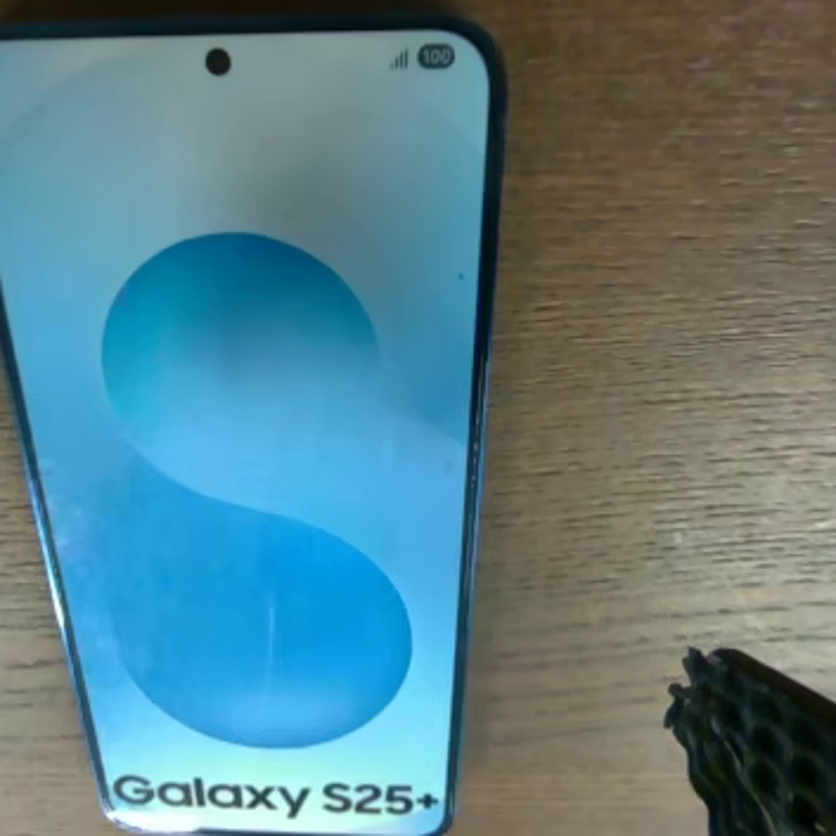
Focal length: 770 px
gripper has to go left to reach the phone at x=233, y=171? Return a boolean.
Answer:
True
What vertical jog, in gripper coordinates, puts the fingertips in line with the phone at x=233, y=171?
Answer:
Up: 0.055 metres.
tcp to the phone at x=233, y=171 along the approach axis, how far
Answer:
0.041 metres.
